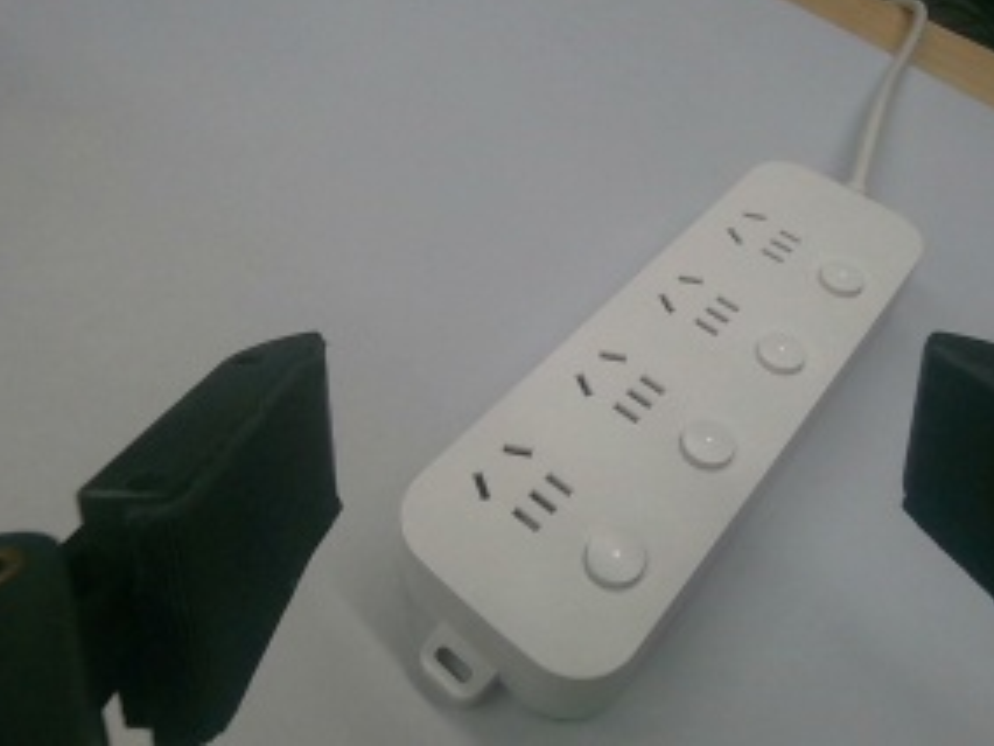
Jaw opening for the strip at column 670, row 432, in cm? Approximately 6.5 cm.
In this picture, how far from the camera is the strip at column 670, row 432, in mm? Looks like 203 mm.
